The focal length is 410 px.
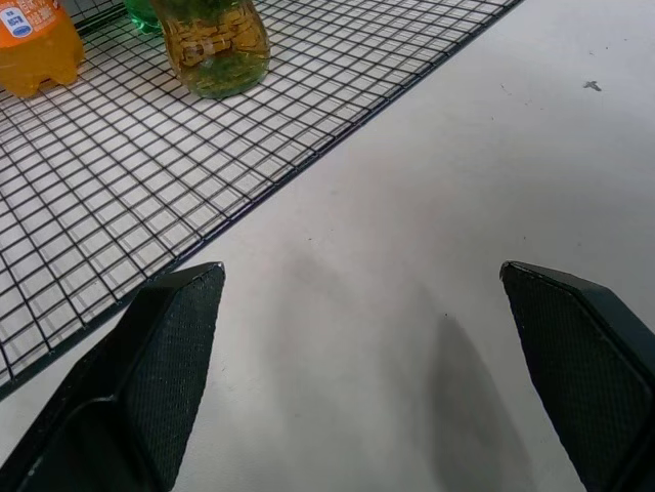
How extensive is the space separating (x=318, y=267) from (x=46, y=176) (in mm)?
147

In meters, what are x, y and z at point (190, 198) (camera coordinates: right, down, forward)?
(-0.057, -0.020, 0.169)

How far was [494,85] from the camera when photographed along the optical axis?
189 mm

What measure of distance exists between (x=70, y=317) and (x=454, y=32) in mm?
230

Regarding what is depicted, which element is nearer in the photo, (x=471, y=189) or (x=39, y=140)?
(x=471, y=189)

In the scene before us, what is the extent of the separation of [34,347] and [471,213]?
156mm

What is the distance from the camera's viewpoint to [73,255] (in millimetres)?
157

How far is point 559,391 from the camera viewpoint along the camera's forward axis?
0.251 ft

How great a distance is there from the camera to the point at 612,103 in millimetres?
171

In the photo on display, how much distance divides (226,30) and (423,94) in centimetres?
10.2

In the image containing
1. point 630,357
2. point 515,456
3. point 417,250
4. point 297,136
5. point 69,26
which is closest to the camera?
point 630,357

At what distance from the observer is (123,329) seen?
6.7 cm

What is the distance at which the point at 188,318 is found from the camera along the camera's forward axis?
7.9 cm

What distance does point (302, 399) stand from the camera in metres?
0.113

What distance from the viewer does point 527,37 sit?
210 millimetres

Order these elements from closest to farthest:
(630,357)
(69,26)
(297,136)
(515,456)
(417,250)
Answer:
1. (630,357)
2. (515,456)
3. (417,250)
4. (297,136)
5. (69,26)

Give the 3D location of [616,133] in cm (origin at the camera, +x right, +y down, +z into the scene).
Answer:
(11.5, -4.5, 16.0)

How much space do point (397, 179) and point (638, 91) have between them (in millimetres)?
115

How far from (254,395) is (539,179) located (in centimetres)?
12.5

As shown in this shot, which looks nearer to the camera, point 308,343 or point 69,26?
point 308,343

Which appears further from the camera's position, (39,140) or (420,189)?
(39,140)

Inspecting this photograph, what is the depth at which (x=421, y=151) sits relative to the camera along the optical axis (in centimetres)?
16.8

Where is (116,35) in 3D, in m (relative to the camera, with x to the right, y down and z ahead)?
(-0.149, -0.149, 0.285)
